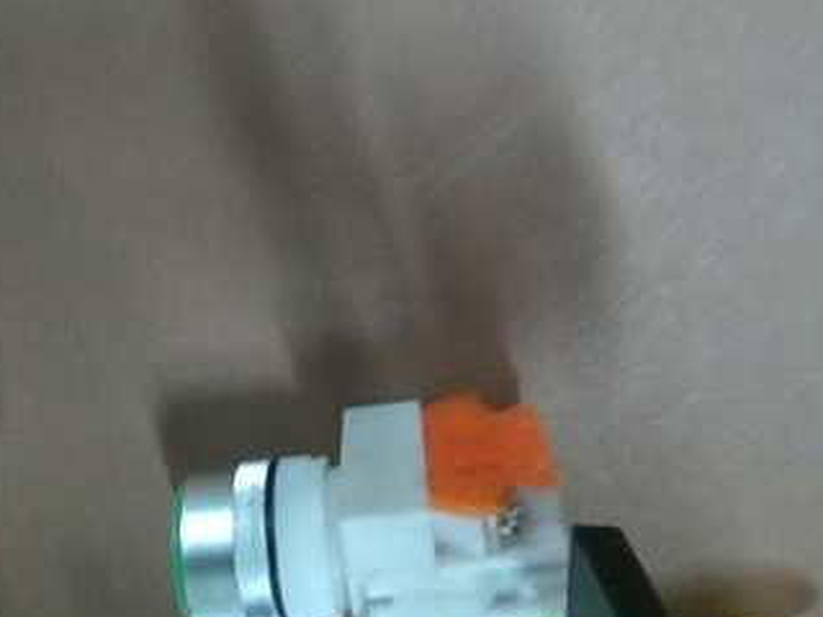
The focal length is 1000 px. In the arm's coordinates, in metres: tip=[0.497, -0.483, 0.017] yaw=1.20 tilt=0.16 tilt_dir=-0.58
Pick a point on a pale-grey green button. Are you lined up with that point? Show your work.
Pale-grey green button: at (369, 538)
Where the gripper would land: (277, 585)
Offset right in the image ~ 0.015 m
Offset up in the image ~ 0.016 m
Image right, in the arm's axes = (cos(yaw), sin(yaw)) = (cos(1.20), sin(1.20)) = (0.362, 0.932)
Image up, in the arm's axes = (-sin(yaw), cos(yaw)) = (-0.932, 0.362)
Move = offset right * image right + offset up * image up = 0.015 * (0.362, 0.932) + 0.016 * (-0.932, 0.362) = (-0.009, 0.020) m
Target = tip + move = (0.497, -0.483) + (-0.009, 0.020) = (0.488, -0.463) m
Distance to move = sqrt((-0.009)**2 + 0.020**2) = 0.022 m
Lined up (within 0.02 m)? 0.022 >= 0.02, so no
